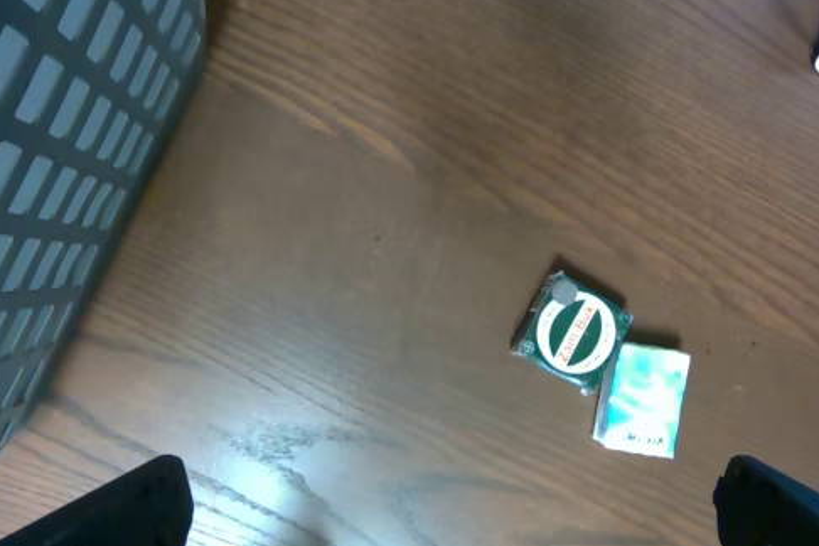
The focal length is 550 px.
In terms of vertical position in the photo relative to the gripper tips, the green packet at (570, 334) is further up.
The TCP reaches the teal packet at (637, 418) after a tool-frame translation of 130 mm right, 170 mm down and 231 mm forward.
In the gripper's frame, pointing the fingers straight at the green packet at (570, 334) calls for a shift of 83 mm right and 117 mm down.
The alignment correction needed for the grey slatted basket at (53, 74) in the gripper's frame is 154 mm left and 57 mm up.
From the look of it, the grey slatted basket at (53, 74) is 210 mm from the camera.
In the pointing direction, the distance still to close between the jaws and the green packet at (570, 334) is 256 mm.
